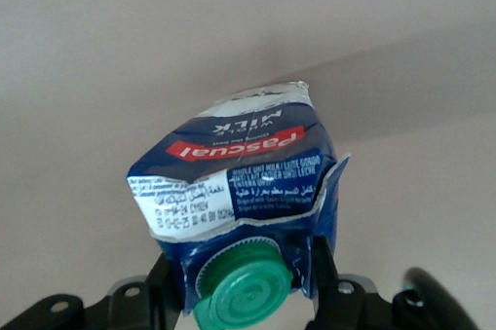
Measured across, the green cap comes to 34 millimetres.
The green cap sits 124 millimetres from the camera.
